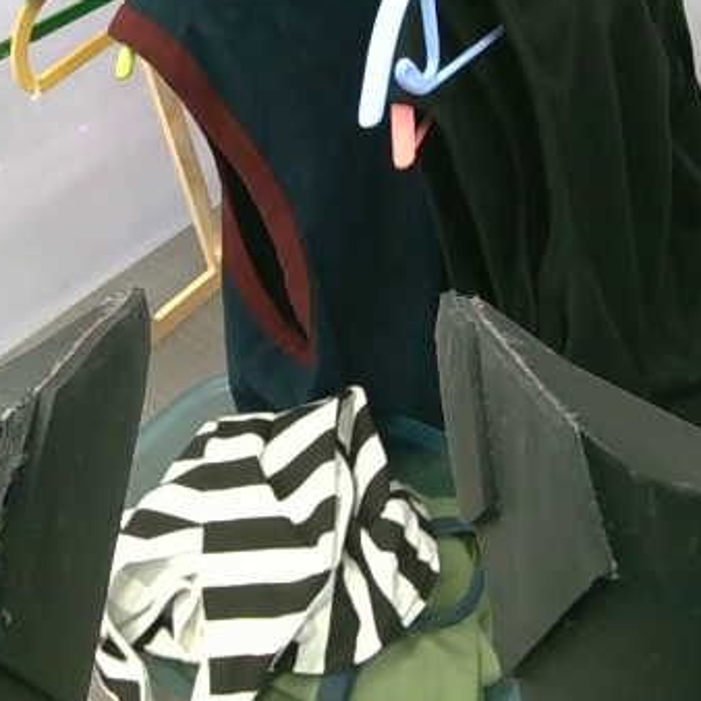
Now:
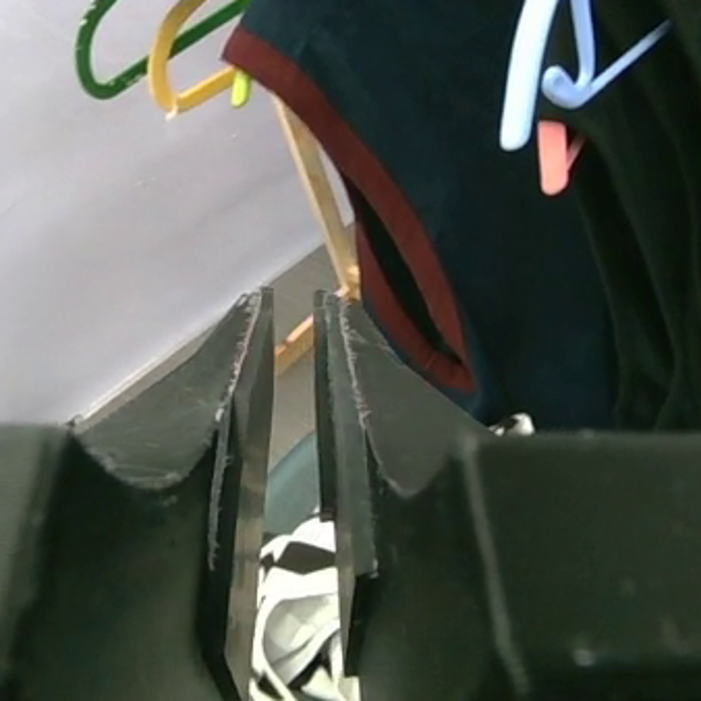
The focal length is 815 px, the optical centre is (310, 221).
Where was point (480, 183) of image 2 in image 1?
[341, 161]
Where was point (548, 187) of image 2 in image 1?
[398, 162]
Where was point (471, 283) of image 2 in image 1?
[331, 254]
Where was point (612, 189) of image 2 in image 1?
[453, 167]
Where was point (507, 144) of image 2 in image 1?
[363, 122]
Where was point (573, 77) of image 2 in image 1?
[421, 68]
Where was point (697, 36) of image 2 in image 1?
[526, 39]
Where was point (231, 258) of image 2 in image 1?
[97, 238]
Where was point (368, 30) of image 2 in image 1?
[243, 17]
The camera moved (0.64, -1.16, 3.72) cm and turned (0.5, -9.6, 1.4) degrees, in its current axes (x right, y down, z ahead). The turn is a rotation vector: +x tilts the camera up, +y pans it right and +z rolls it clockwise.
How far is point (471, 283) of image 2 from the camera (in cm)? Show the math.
Same point in image 1: (331, 254)
Lens distortion: small
Without the rotation = (331, 254) rotated by (-0.5, 9.6, -1.4) degrees = (470, 260)
Disparity in y = 260 - 283 = -23 px
Pixels from centre = 260 - 221 = 39 px
Depth = (focal length * move down - pixels from centre * move ahead) / disparity = (815 * (-1.16) - 39 * 3.72) / (-23) = (-945.4 - 145.08) / (-23) = -1090.48 / (-23) = 47.4 cm
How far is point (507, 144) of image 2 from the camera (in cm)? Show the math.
Same point in image 1: (363, 122)
Lens distortion: small
Without the rotation = (363, 122) rotated by (-0.5, 9.6, -1.4) degrees = (500, 124)
Disparity in y = 124 - 144 = -20 px
Pixels from centre = 124 - 221 = -97 px
Depth = (focal length * move down - pixels from centre * move ahead) / disparity = (815 * (-1.16) - (-97) * 3.72) / (-20) = (-945.4 - (-360.84)) / (-20) = -584.56 / (-20) = 29.2 cm
